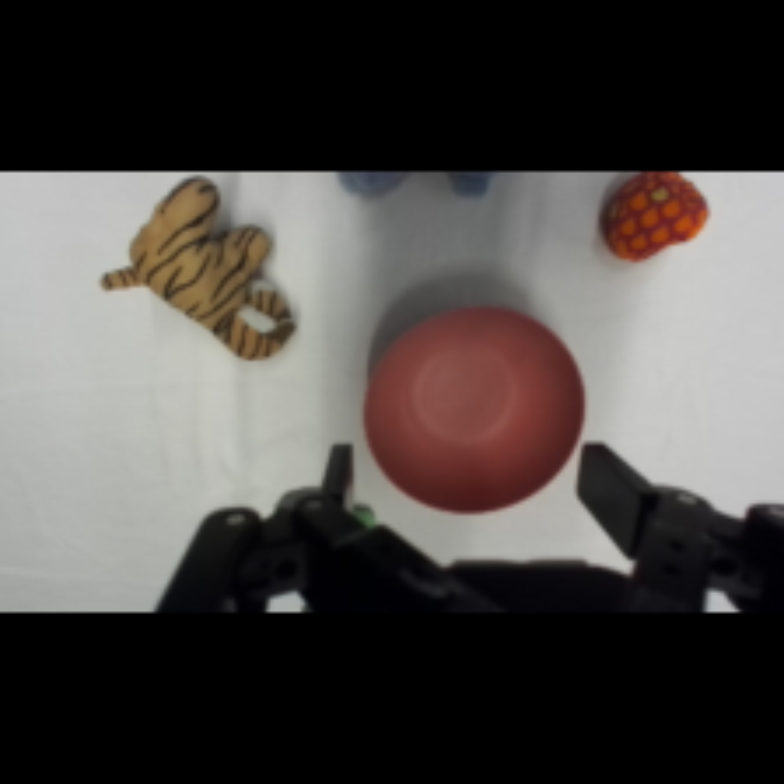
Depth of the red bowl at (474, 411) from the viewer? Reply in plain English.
Approximately 15.3 inches.
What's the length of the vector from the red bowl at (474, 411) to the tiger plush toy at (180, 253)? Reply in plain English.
Best guess: 10.5 inches.
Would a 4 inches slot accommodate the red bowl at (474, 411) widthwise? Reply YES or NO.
NO.
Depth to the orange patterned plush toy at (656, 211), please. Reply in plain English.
Estimated at 11.8 inches.
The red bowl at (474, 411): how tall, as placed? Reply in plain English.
It's 2.1 inches tall.
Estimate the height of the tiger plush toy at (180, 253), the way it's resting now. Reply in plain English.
It stands 2.9 inches high.
